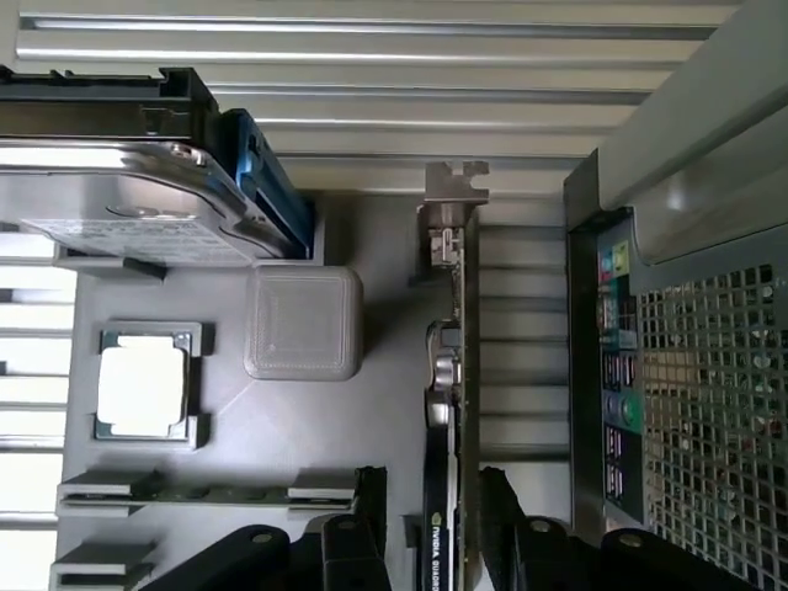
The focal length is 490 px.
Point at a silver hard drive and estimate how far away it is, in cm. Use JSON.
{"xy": [118, 191], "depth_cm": 13.5}
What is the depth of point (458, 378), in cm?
18.1
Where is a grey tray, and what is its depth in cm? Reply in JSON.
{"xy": [309, 430], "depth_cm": 25.5}
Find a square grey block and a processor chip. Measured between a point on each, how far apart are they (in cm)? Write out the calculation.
Square grey block: pixel (301, 321), depth ≈ 11.9 cm
Processor chip: pixel (142, 383), depth ≈ 24.2 cm
Difference across the image ≈ 11.0 cm
Depth difference = 24.2 − 11.9 = 12.3 cm
Straight-line distance = √(difference across the image² + depth difference²) = √(11.0² + 12.3²) = 16.5 cm
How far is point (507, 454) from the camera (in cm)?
25.8
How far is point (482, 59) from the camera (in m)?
0.280
